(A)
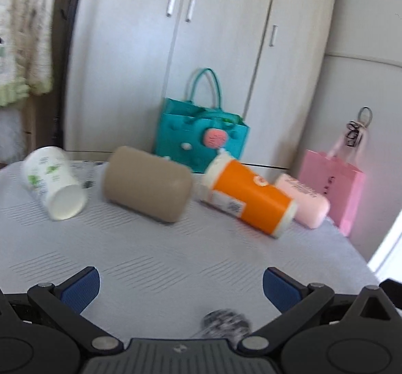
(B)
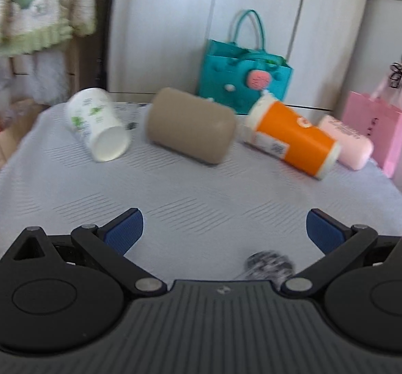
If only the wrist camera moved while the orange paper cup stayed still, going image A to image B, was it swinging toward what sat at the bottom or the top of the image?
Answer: the bottom
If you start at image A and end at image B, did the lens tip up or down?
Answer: down
